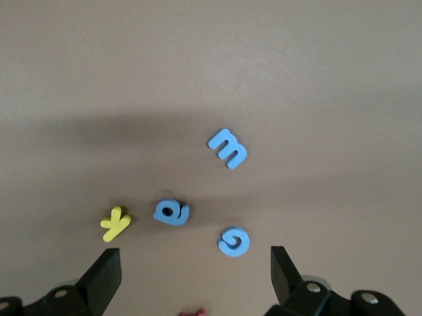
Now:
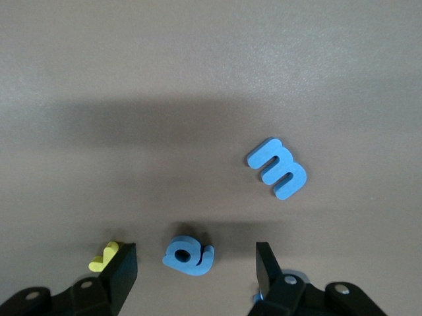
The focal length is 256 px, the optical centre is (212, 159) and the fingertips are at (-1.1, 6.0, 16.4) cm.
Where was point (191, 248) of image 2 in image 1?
[173, 206]
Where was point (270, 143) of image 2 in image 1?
[222, 132]
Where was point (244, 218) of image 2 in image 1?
[208, 184]
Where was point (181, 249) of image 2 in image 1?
[166, 207]
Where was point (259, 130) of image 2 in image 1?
[215, 123]
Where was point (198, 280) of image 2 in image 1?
[179, 229]
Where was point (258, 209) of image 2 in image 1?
[217, 177]
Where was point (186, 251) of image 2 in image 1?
[170, 208]
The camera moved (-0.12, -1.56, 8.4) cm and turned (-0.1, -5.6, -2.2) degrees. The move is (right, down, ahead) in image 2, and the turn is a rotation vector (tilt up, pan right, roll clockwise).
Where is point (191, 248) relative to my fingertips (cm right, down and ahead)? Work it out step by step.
Match in image 1: (173, 206)
Lens distortion: small
Without the rotation = (173, 206) rotated by (0.1, 5.6, 2.2) degrees = (197, 204)
Shift in y = 204 − 248 = -44 px
Pixels from centre = 204 − 159 = 45 px
Depth = (focal length × move down − pixels from centre × move ahead) / shift = (256 × (-1.56) − 45 × 8.4) / (-44) = (-399.36 − 378) / (-44) = -777.36 / (-44) = 17.7 cm
Right of the camera ≈ -1.4 cm
Down from the camera ≈ 6.3 cm
From the fingertips = (right, down, depth) − fingertips = (-1.4, 6.3, 17.7) − (-1.1, 6.0, 16.4) = (-0.3, 0.3, 1.3) cm
Would the fingertips close on that exact spot? maybe
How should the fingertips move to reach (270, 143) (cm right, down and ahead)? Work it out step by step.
Match in image 1: (222, 132)
Lens distortion: small
Without the rotation = (222, 132) rotated by (0.1, 5.6, 2.2) degrees = (248, 132)
Shift in x = 248 − 270 = -22 px
Pixels from centre = 248 − 212 = 36 px
Depth = (focal length × move right − pixels from centre × move ahead) / shift = (256 × (-0.12) − 36 × 8.4) / (-22) = (-30.72 − 302.4) / (-22) = -333.12 / (-22) = 15.1 cm
Right of the camera = (x − centre x) × depth / focal length = (270 − 212) × 15.1 / 256 = 3.4 cm
Down from the camera = (y − centre y) × depth / focal length = (143 − 159) × 15.1 / 256 = -0.9 cm
From the fingertips = (right, down, depth) − fingertips = (3.4, -0.9, 15.1) − (-1.1, 6.0, 16.4) = (4.5, -6.9, -1.3) cm
Would the fingertips close on that exact spot? no
